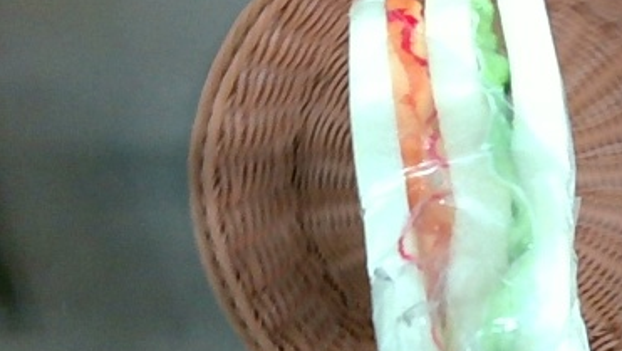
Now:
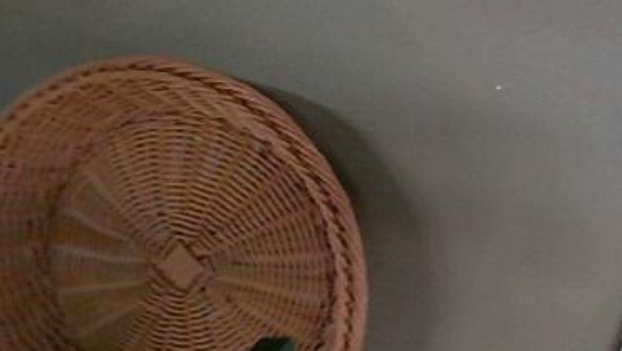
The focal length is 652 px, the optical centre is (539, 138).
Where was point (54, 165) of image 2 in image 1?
[284, 107]
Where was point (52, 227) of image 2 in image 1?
[300, 189]
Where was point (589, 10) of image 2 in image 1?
out of view
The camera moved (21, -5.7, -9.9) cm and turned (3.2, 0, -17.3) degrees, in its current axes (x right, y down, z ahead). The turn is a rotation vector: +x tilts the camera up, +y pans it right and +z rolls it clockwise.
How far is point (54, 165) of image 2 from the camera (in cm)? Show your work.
Same point in image 1: (284, 107)
Lens distortion: small
Corrected for the turn = (284, 107) rotated by (-3.2, 0, 17.3) degrees = (300, 69)
Disparity in x = 300 - 54 = 246 px
Pixels from centre = 300 - 539 = -239 px
Depth = (focal length × move right - pixels from centre × move ahead) / disparity = (652 × 21 - (-239) × (-9.9)) / 246 = (13692 - 2366.1) / 246 = 11325.9 / 246 = 46.0 cm
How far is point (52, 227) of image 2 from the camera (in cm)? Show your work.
Same point in image 1: (300, 189)
Lens distortion: small
Corrected for the turn = (300, 189) rotated by (-3.2, 0, 17.3) degrees = (290, 151)
Disparity in x = 290 - 52 = 238 px
Pixels from centre = 290 - 539 = -249 px
Depth = (focal length × move right - pixels from centre × move ahead) / disparity = (652 × 21 - (-249) × (-9.9)) / 238 = (13692 - 2465.1) / 238 = 11226.9 / 238 = 47.2 cm
